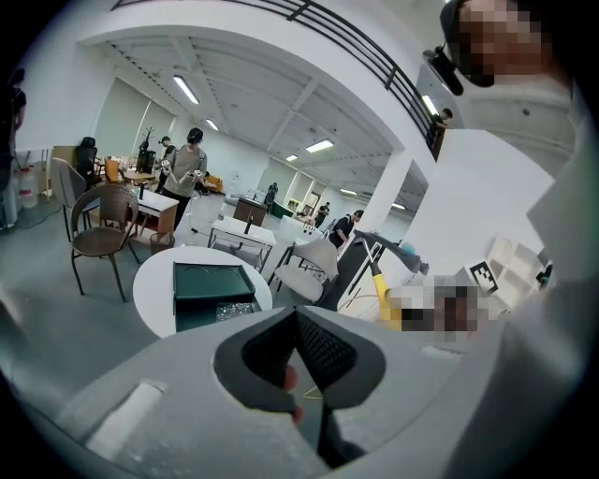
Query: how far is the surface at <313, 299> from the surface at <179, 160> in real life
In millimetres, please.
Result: 2127 mm
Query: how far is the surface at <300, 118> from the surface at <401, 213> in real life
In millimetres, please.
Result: 4398 mm
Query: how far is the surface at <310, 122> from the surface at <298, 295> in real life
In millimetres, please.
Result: 3030 mm
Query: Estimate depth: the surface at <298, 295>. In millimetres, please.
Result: 1759 mm
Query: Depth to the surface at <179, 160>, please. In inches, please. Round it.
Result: 51 in
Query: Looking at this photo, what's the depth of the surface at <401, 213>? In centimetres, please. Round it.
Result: 426 cm
